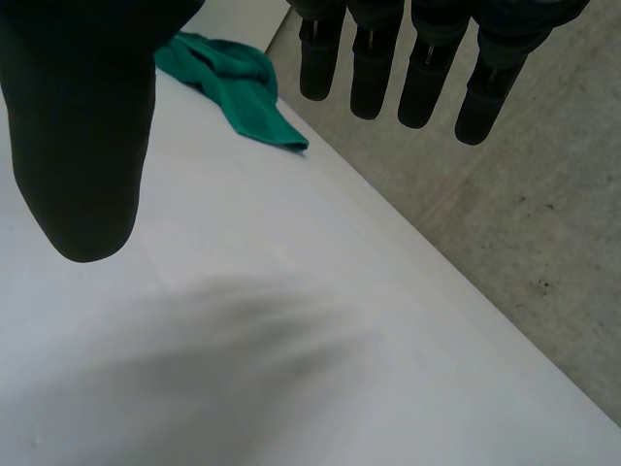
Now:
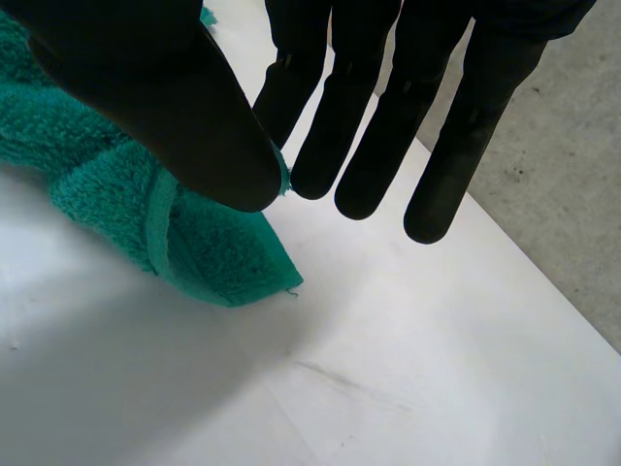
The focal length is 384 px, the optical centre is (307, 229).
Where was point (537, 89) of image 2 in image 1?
[551, 206]
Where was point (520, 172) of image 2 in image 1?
[546, 284]
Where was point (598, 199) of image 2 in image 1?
out of view
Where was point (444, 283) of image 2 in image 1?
[476, 401]
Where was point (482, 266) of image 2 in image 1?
[517, 384]
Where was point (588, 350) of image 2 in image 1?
out of view
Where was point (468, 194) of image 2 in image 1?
[494, 306]
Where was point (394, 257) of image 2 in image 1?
[420, 370]
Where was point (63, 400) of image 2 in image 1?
out of view
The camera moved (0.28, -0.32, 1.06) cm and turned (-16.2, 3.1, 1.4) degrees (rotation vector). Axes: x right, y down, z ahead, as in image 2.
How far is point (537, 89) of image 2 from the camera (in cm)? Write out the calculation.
Same point in image 1: (551, 206)
Lens distortion: small
Corrected for the turn = (551, 206) rotated by (16.2, -3.1, -1.4) degrees = (534, 89)
Parallax in x = 534 - 537 = -3 px, too small to triangulate
Depth by eye ≈ 54.9 cm
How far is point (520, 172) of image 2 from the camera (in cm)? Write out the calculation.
Same point in image 1: (546, 284)
Lens distortion: small
Corrected for the turn = (546, 284) rotated by (16.2, -3.1, -1.4) degrees = (518, 169)
Parallax in y = 169 - 172 = -3 px, too small to triangulate
Depth by eye ≈ 58.4 cm
